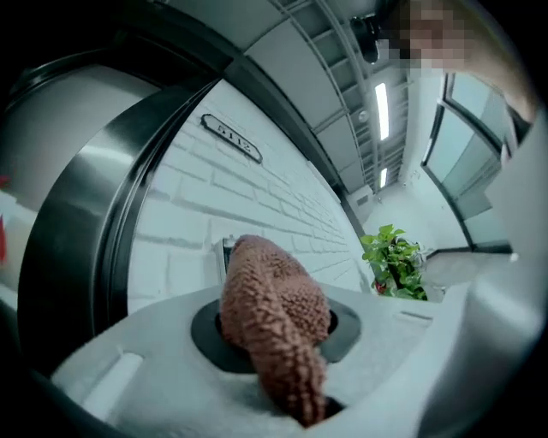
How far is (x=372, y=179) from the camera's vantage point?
351.4cm

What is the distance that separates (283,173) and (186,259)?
1.977ft

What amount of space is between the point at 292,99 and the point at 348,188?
8.919ft

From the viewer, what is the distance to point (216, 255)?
178 mm

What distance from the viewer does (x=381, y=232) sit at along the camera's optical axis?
1.03m

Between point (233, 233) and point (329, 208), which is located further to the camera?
point (329, 208)

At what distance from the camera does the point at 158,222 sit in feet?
0.44

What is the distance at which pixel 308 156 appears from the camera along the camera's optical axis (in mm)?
2328

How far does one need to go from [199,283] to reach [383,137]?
337.9 cm

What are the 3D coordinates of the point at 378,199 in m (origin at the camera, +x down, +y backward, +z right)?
(-0.681, -4.255, 4.085)

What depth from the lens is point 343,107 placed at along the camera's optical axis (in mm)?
1274

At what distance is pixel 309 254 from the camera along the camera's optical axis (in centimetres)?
42.0

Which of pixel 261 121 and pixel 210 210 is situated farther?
pixel 261 121

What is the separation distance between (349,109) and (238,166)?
2.28m

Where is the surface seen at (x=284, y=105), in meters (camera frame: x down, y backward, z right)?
(-1.509, -1.420, 0.142)

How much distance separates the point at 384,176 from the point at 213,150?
5.04 m

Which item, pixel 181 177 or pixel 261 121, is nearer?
pixel 181 177

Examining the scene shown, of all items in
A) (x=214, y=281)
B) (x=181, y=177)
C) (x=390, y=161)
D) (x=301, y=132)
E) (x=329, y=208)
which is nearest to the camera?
(x=214, y=281)

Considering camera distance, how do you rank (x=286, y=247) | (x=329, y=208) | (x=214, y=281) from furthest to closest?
1. (x=329, y=208)
2. (x=286, y=247)
3. (x=214, y=281)

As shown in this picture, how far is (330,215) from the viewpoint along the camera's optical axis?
1091 millimetres

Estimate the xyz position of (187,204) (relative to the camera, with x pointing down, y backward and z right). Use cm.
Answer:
(-2.0, -18.0, -13.6)

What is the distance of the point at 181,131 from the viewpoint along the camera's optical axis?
228mm

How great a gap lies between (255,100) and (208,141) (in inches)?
66.13
